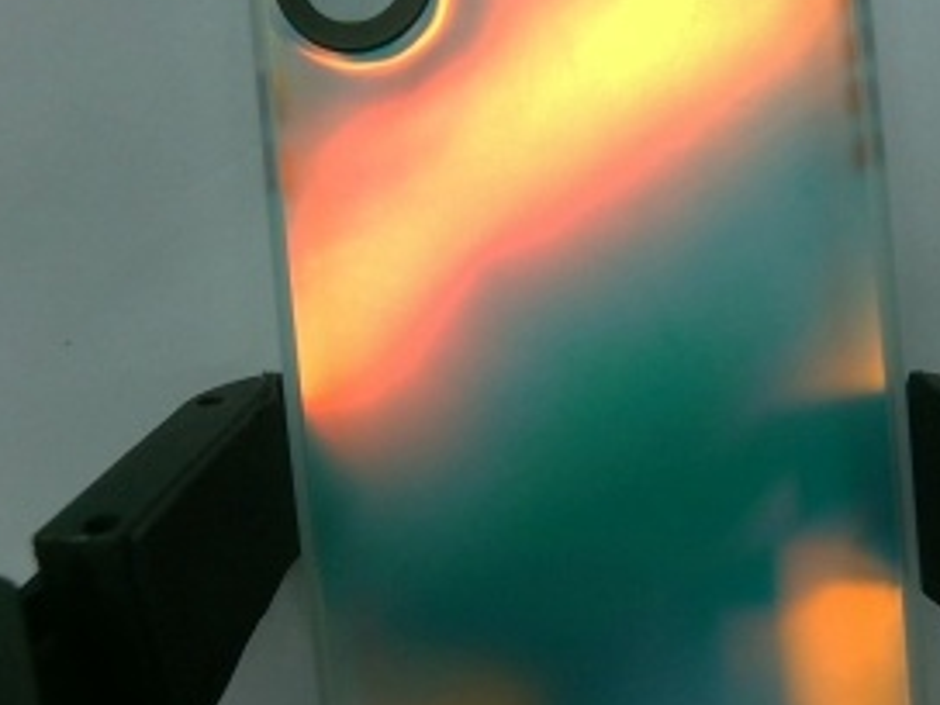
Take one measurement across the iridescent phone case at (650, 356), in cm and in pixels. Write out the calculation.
Actual span: about 7.1 cm
Edge pixels: (289, 371), (893, 347)
Span in pixels = sqrt((893 - 289)^2 + (371 - 347)^2) = 604 px
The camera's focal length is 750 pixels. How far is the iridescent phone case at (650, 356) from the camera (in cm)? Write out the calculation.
Depth = focal length * actual span / span in pixels = 750 * 7.1 / 604 = 8.8 cm
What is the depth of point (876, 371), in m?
0.085
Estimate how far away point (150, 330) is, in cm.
10.4
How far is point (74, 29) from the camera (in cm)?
10.3
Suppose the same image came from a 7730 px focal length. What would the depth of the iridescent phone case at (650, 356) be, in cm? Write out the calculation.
Depth = focal length * actual span / span in pixels = 7730 * 7.1 / 604 = 90.9 cm
